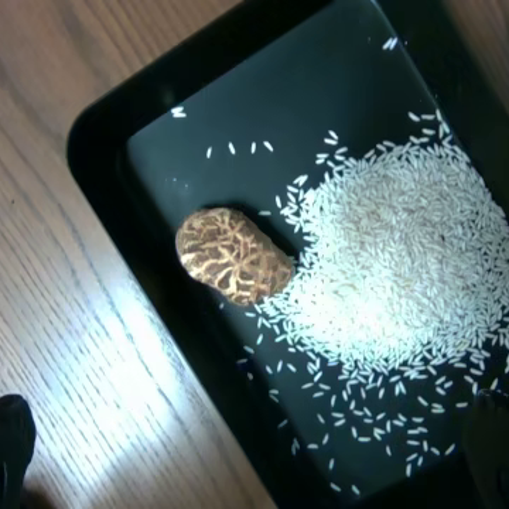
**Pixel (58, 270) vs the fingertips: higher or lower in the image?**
Higher.

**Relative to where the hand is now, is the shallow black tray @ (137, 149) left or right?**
Left.

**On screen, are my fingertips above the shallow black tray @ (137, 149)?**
No.

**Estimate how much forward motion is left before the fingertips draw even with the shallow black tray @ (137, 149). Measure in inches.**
7.4 in.

